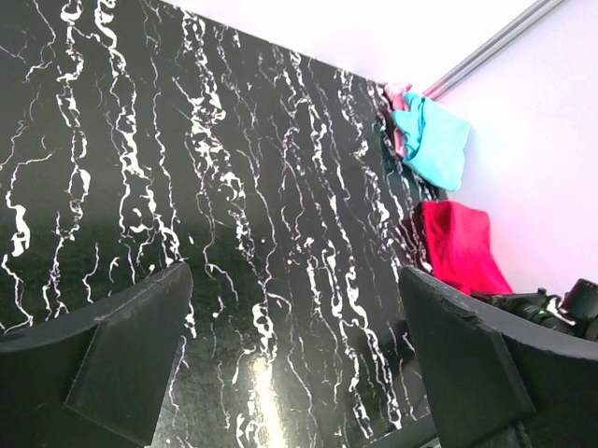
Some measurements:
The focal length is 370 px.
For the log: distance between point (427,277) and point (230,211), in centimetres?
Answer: Roughly 39.6 centimetres in a straight line.
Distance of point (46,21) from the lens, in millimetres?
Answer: 447 millimetres.
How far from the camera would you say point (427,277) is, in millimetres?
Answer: I'd estimate 125 millimetres.
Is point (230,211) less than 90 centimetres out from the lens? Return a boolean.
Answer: true
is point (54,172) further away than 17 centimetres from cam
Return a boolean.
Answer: true
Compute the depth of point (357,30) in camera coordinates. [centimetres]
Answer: It's 72.1 centimetres away.
